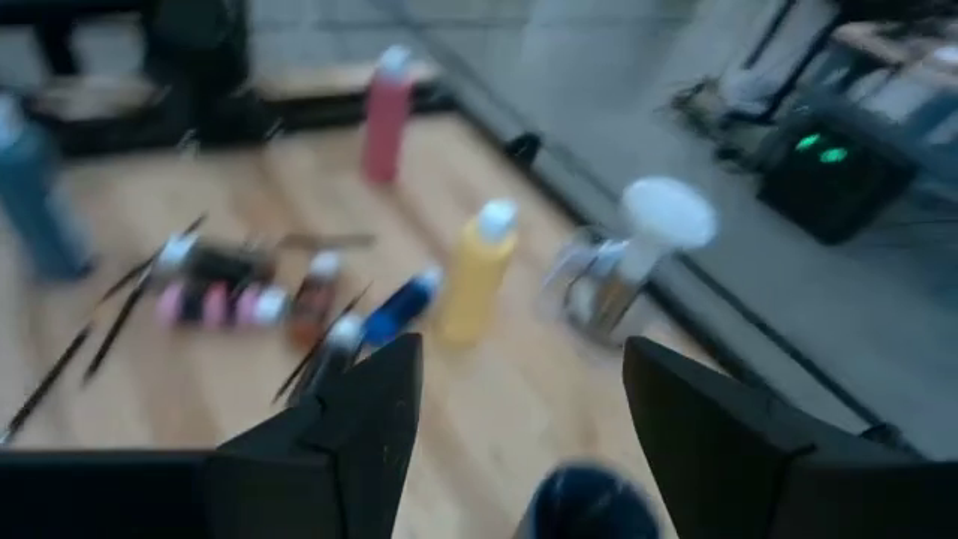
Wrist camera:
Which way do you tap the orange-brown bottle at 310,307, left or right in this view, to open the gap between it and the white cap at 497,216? Left.
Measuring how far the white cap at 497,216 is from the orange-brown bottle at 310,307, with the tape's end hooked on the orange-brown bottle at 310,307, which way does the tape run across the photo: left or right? Right.
